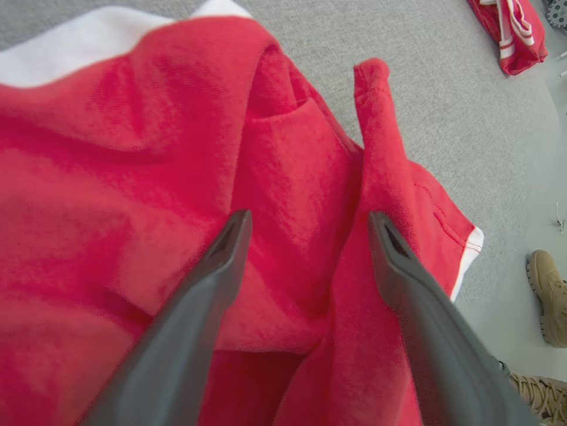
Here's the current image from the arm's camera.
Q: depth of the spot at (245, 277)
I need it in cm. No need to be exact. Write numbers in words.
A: eleven centimetres
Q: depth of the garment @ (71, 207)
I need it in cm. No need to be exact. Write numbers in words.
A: nine centimetres
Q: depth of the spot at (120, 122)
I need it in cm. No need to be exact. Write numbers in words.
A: nine centimetres
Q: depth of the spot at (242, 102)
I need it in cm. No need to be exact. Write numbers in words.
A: nine centimetres
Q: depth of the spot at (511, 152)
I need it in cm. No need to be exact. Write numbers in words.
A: twenty-six centimetres
